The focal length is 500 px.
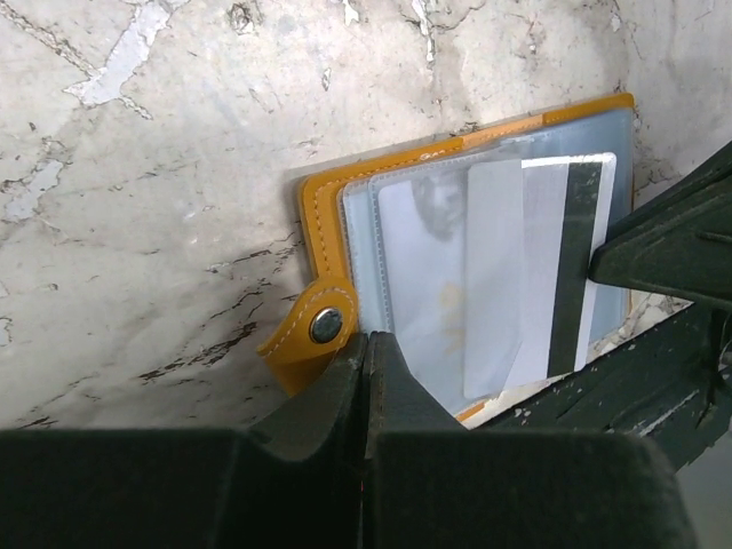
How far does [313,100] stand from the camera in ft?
0.431

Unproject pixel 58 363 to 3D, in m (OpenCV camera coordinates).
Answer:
(-0.067, 0.020, 0.112)

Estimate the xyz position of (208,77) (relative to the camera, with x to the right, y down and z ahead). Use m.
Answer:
(-0.036, -0.045, 0.116)

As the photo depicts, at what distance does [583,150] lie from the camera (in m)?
0.180

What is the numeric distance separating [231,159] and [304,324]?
1.76 inches

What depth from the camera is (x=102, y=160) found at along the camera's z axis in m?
0.108

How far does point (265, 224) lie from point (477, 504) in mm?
110

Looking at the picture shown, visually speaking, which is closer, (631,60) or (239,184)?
(239,184)

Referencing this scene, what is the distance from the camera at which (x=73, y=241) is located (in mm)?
109

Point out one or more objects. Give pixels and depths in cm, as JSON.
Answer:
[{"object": "pale credit card", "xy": [544, 264], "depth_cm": 17.1}]

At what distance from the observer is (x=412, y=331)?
0.158 metres

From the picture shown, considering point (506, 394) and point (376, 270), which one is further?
point (506, 394)

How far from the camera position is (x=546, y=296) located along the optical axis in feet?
0.578

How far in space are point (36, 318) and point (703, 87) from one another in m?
0.299

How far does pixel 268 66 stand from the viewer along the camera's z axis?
0.404ft

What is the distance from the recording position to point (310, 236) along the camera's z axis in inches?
5.34

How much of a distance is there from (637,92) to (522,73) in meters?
0.078

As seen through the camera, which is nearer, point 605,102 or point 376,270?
point 376,270
